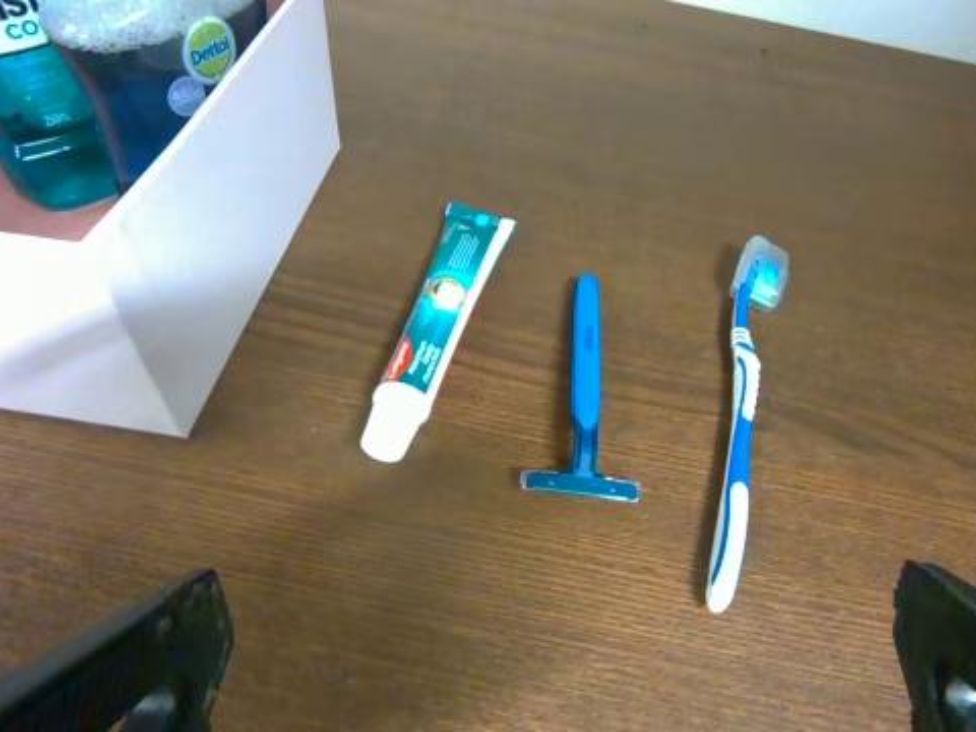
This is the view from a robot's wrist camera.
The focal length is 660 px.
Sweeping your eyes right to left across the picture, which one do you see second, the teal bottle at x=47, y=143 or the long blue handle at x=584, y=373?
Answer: The teal bottle.
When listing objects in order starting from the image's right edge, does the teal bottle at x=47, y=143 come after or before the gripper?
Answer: After.
